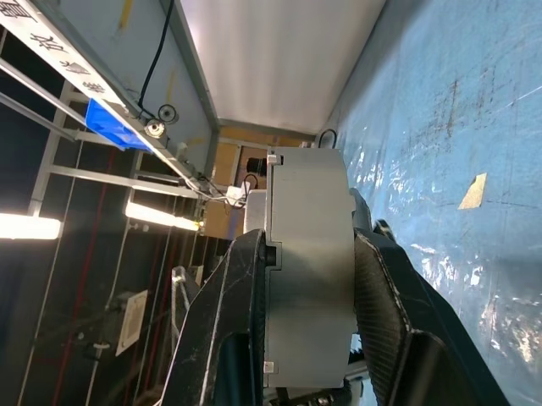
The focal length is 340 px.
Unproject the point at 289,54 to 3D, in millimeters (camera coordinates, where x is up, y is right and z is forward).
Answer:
(433, 66, 968)

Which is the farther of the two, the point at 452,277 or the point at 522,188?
the point at 452,277

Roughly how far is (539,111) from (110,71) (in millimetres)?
462

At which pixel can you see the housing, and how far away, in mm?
(308, 270), 88 mm

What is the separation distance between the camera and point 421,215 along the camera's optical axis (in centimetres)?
30.2

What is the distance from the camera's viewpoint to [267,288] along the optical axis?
0.293ft

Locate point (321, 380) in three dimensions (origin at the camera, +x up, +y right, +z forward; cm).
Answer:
(-5.5, 1.7, 10.2)

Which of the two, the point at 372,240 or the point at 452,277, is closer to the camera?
the point at 372,240

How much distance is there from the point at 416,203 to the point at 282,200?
0.259 metres

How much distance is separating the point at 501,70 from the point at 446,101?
68 millimetres

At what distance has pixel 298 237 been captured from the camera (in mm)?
89

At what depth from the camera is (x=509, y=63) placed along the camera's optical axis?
0.223m

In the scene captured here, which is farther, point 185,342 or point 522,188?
point 522,188

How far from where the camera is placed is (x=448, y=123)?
0.286m

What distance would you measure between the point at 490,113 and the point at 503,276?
0.114 metres

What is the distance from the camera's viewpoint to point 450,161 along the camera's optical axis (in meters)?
0.272

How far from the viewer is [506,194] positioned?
0.665 feet

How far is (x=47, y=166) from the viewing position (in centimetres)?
101.0
